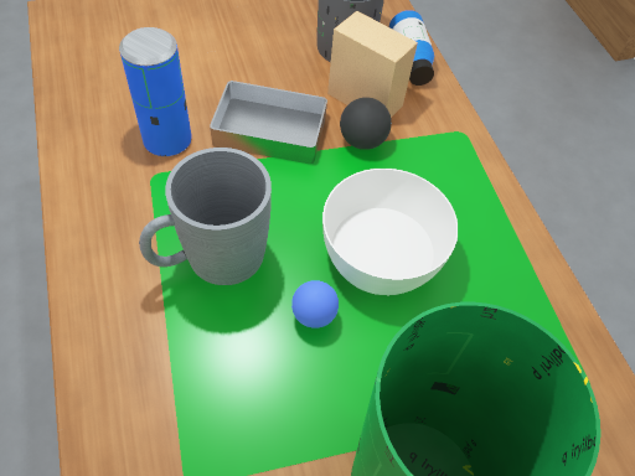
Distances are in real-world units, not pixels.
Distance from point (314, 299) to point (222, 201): 14.0 cm
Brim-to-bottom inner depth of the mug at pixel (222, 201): 10.3 cm
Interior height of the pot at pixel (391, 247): 4.9 cm
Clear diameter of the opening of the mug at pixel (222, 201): 8.0 cm
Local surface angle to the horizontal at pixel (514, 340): 88°
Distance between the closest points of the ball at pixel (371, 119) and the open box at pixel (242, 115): 1.9 cm
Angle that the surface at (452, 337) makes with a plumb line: 2°
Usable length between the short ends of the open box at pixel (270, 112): 11.3 cm
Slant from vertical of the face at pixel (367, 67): 0°
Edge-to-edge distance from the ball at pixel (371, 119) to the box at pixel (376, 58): 0.7 cm
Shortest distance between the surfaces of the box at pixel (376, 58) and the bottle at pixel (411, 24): 2.7 cm
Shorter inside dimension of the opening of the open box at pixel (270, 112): 7.4 cm
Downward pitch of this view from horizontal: 56°
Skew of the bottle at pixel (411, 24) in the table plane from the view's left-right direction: 83°
